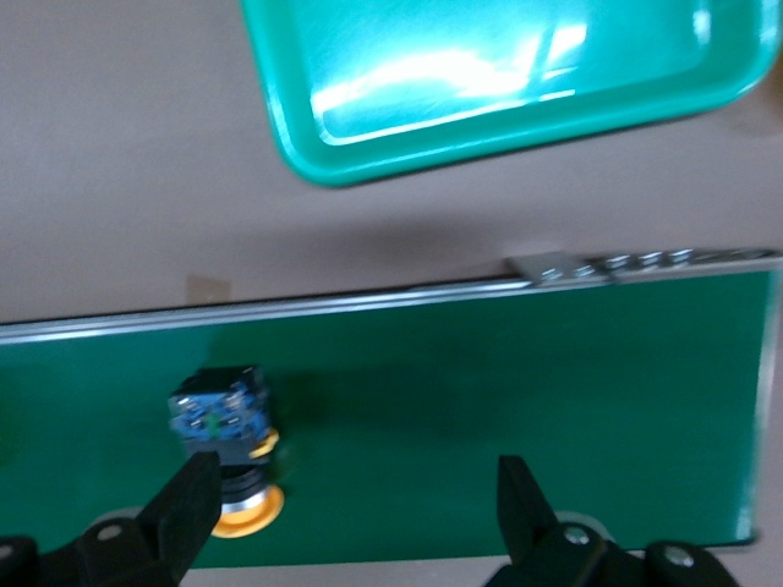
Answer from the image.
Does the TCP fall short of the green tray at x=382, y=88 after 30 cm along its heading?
no
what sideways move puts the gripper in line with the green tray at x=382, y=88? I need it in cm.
0.5 cm right
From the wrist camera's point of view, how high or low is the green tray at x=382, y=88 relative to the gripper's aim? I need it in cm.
16.2 cm up
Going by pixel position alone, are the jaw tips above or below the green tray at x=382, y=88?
below
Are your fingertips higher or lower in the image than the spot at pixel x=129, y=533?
higher
